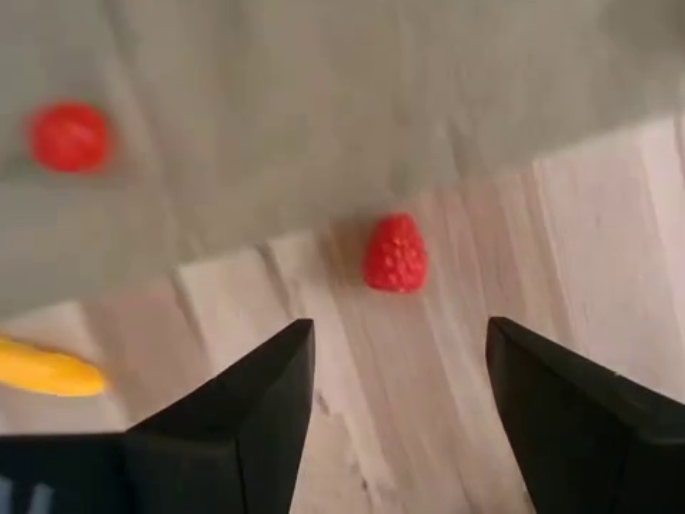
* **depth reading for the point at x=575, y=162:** 16.5 centimeters
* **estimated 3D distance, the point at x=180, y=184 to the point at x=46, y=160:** 4.3 centimeters
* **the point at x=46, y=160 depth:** 16.0 centimeters
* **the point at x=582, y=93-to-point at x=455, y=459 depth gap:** 2.9 centimeters
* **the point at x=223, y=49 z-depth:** 16.7 centimeters
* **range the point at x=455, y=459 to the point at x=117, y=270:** 15.6 centimeters
